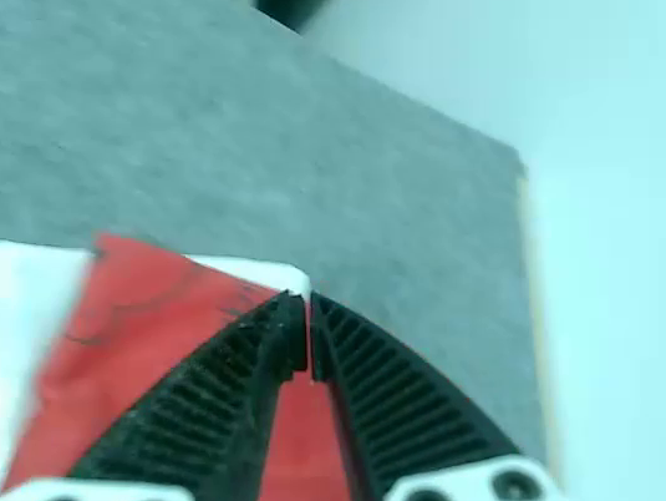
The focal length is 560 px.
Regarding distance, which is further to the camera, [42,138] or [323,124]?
[323,124]

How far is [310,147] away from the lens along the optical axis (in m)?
0.42

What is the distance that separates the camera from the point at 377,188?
1.458 feet

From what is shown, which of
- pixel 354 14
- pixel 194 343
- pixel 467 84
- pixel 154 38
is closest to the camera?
pixel 194 343

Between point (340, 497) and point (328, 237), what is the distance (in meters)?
0.17

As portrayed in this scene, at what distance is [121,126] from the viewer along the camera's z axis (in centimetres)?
34.2

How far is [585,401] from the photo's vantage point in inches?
18.30

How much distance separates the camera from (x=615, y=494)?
0.43 m

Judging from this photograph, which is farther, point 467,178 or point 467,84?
point 467,84

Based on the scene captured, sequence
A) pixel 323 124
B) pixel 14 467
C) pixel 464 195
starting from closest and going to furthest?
pixel 14 467 < pixel 323 124 < pixel 464 195

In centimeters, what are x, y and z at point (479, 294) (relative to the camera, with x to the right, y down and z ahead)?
(12.3, 3.7, 47.1)

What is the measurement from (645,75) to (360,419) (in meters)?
0.51

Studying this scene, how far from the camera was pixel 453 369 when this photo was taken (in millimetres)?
430

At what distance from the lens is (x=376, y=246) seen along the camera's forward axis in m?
0.43

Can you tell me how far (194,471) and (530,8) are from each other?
661mm

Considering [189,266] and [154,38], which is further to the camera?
[154,38]

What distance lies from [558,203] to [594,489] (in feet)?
0.80

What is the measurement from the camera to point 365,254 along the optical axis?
417 mm

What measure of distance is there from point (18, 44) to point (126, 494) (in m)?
0.33

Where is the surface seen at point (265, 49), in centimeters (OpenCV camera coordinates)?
(-5.1, -15.2, 42.3)

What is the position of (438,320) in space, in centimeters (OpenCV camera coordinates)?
(8.2, 5.4, 43.7)

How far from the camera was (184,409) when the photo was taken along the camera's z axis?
0.10m

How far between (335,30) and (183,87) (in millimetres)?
697
